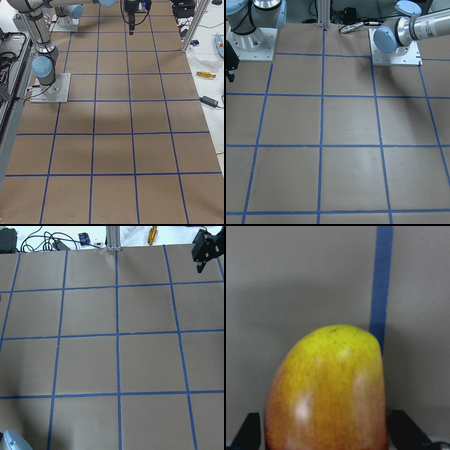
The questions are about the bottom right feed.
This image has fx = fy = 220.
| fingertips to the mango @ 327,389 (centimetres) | 6.3 |
